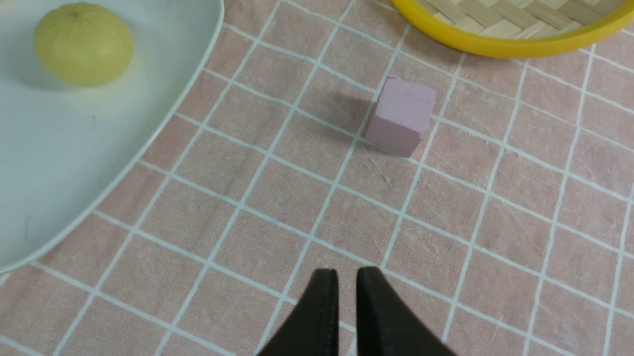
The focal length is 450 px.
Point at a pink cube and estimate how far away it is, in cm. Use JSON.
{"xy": [401, 115], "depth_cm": 28.0}
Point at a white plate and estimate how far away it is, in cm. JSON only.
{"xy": [78, 132], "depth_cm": 28.4}
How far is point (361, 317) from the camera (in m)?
0.10
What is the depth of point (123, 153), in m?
0.28
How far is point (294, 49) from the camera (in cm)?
33.1
